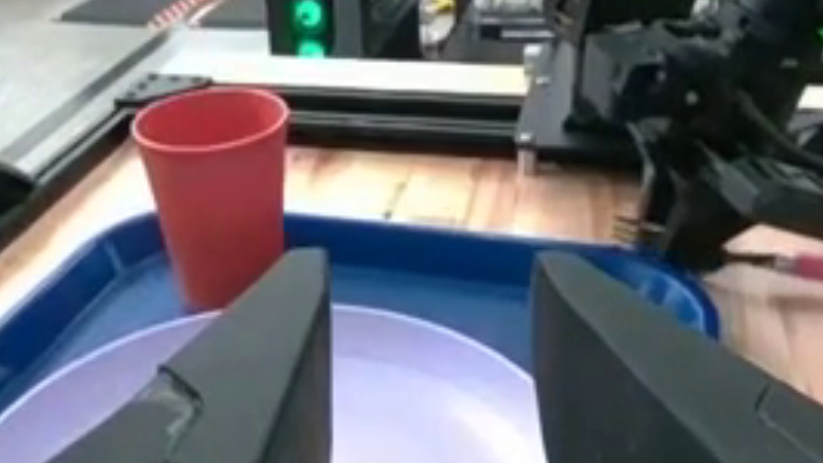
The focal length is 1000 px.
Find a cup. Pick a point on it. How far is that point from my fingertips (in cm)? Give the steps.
Where the fingertips would meet: at (456, 304), depth ≈ 11.0 cm
Cup: at (238, 226), depth ≈ 51.1 cm
Forward = object depth − fingertip depth = 51.1 − 11.0 = 40.1 cm
Right of the fingertips ≈ -7.4 cm
Down from the fingertips ≈ 3.1 cm
Distance = √(forward² + right² + down²) = √(40.1² + (-7.4)² + 3.1²) = 40.9 cm
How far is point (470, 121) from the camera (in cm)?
72.7
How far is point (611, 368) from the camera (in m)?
0.080
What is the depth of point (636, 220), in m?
0.567
